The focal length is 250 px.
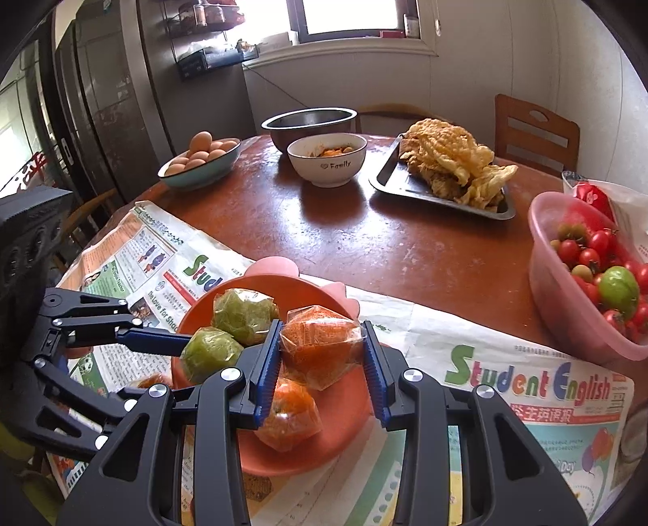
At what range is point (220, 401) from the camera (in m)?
0.06

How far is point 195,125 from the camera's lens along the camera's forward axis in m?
0.77

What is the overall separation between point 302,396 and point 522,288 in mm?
225

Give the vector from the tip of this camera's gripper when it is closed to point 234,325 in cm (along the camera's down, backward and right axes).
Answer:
(0.2, -2.6, -5.8)

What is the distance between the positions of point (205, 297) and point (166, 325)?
0.06 metres

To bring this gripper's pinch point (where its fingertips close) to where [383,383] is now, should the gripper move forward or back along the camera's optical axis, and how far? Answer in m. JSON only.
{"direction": "back", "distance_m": 0.053}

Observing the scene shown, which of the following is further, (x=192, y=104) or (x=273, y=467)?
(x=192, y=104)

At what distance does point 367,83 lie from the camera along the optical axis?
0.87 metres

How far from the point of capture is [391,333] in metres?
0.18

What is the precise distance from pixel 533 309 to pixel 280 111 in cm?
126.3

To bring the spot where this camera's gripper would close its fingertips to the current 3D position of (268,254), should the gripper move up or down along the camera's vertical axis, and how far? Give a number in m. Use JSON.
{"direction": "up", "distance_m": 0.050}

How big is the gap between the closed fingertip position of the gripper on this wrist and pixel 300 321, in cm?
2.5

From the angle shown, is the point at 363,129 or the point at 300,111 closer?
the point at 300,111

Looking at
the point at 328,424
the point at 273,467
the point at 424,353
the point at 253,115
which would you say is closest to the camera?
the point at 273,467

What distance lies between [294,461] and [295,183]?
0.36 meters

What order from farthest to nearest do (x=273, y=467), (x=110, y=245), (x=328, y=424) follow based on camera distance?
1. (x=110, y=245)
2. (x=328, y=424)
3. (x=273, y=467)

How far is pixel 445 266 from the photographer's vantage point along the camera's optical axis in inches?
8.69

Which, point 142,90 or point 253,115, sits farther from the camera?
point 253,115

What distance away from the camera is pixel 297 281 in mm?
193

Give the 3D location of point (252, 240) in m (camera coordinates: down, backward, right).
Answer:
(-0.031, -0.281, -0.080)

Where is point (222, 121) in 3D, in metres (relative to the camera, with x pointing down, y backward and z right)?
(-0.643, -0.900, -0.433)

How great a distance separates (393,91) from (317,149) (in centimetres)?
82.2

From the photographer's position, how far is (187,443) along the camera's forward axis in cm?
12.8

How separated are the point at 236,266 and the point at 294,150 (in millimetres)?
207

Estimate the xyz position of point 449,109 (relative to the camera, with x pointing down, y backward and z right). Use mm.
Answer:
(-692, -825, 564)

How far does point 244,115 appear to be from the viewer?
39.92 inches

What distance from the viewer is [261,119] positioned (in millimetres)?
1092
